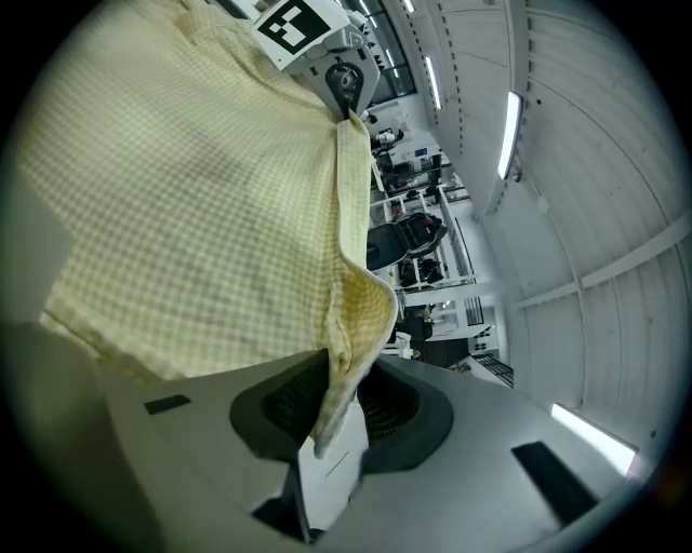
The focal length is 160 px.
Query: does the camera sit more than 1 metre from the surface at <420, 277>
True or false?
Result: True
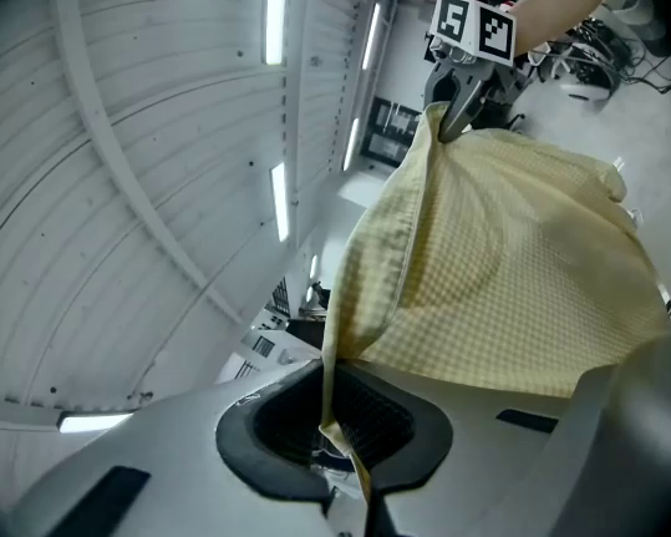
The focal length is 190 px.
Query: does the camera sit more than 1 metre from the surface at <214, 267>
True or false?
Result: True
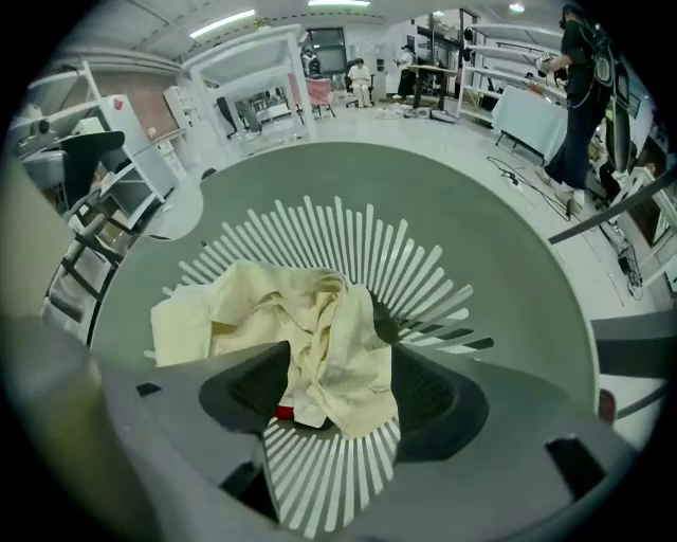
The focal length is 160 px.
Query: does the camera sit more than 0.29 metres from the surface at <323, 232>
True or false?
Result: False
